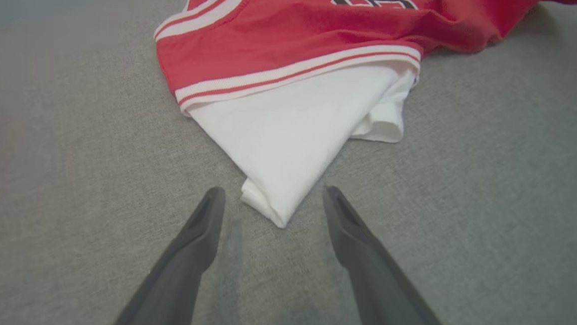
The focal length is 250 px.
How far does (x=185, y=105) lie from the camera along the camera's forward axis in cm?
14.5

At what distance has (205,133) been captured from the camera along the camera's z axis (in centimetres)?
14.7

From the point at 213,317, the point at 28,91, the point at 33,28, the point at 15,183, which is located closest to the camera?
the point at 213,317

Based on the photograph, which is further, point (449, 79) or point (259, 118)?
point (449, 79)

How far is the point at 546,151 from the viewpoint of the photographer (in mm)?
151

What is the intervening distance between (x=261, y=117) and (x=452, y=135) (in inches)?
4.54

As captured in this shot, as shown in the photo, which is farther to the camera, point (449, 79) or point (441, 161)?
point (449, 79)

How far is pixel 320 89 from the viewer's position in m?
0.15

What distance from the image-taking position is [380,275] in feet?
0.21

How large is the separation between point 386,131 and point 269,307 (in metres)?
0.11

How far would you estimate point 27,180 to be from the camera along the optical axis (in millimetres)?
127

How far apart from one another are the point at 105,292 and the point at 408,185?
159 millimetres

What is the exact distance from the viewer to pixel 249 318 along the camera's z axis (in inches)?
4.04

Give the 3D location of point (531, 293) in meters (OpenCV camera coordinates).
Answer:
(0.118, 0.063, 0.113)

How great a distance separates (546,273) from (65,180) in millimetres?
258

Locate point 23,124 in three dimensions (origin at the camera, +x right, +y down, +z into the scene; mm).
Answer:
(-173, -25, 148)

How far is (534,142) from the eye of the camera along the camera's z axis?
0.15 meters
